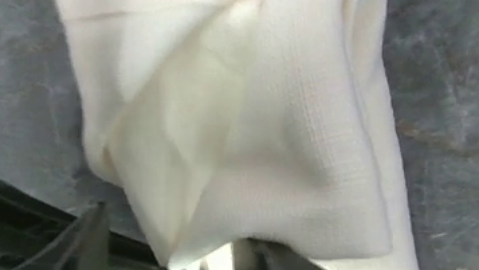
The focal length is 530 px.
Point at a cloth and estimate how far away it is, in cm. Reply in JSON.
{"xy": [230, 69], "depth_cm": 13.6}
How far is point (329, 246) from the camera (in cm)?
12.6
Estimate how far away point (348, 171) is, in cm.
12.1
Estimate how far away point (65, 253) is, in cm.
10.8
